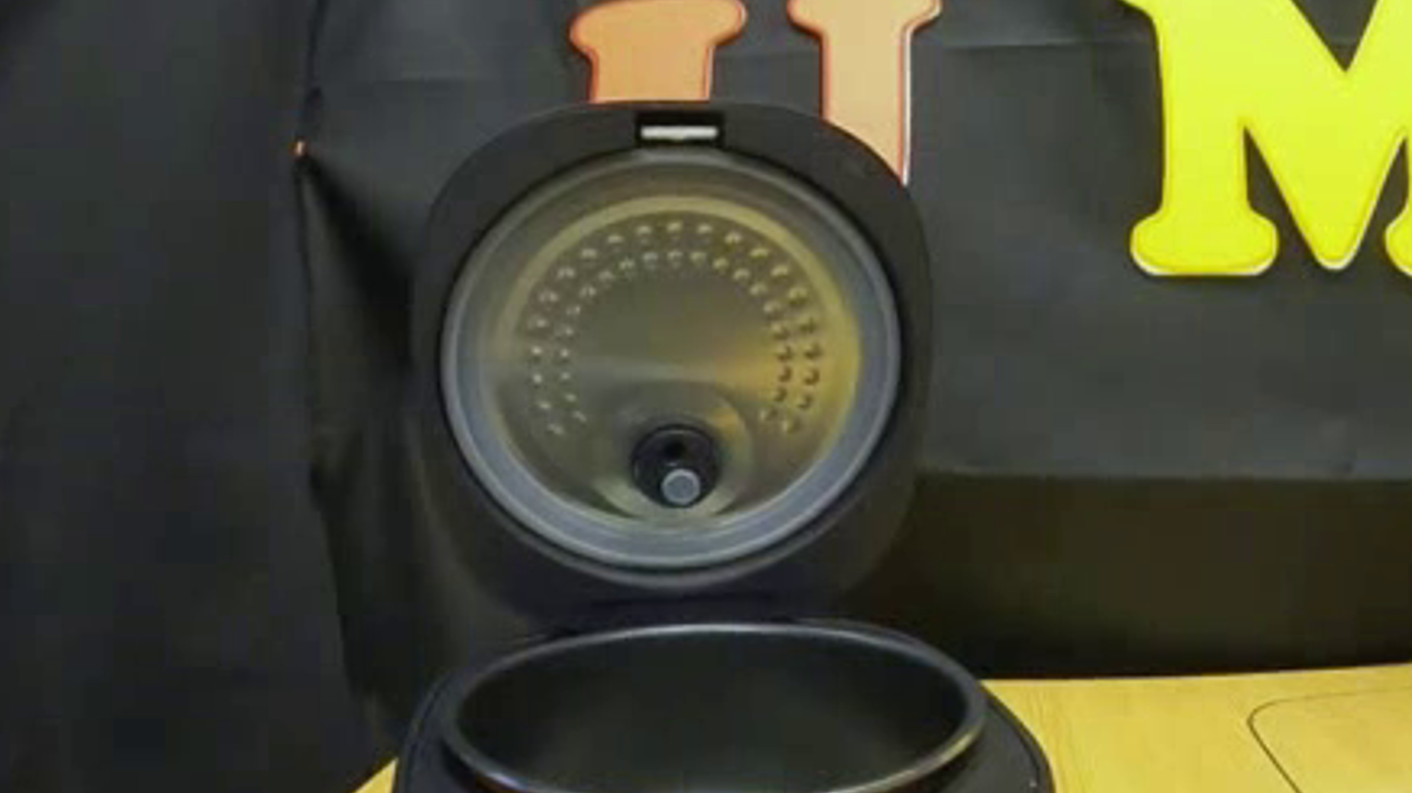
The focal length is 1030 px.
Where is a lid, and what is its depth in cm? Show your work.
Position in the image: (678, 267)
Edges: (419, 356), (921, 356)
Apparent size = 921 - 419 = 502 px
Real size ≈ 20.6 cm
Distance from the camera = focal length · real size / apparent size = 1030 · 20.6 / 502 = 42.3 cm
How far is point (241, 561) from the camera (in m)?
0.802
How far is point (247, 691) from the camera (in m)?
0.804
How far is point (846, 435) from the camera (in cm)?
44.2
